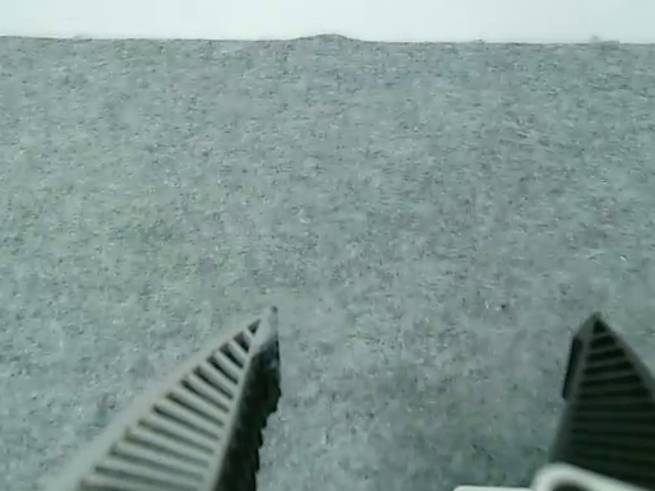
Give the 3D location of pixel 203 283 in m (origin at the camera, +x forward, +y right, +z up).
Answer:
(0.263, -0.056, -0.017)

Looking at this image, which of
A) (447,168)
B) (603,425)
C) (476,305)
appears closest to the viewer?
(603,425)

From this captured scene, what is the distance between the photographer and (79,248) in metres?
0.278

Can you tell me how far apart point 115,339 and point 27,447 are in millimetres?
50

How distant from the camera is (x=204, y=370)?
0.335 ft

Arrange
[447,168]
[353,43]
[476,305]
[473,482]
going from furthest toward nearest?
[353,43] > [447,168] > [476,305] > [473,482]

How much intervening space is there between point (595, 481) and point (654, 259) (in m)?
0.221

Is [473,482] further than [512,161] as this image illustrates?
No

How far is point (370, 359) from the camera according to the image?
0.237m

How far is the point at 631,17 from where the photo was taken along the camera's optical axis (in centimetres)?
36.1

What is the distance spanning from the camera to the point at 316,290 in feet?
0.846

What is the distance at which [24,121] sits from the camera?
0.336 metres

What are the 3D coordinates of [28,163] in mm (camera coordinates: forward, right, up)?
(314, -161, 44)

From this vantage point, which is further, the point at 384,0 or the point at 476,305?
the point at 384,0

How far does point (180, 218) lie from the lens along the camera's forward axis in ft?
0.939

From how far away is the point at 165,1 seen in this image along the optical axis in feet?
1.293

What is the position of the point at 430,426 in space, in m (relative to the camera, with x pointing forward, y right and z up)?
(0.220, 0.039, -0.069)

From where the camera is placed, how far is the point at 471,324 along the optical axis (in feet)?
0.803

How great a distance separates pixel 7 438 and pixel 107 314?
5.9cm

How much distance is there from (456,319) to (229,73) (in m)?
0.212

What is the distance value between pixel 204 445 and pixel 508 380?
0.170 m

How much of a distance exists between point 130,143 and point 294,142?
0.298 feet

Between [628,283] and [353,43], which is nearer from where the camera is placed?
[628,283]
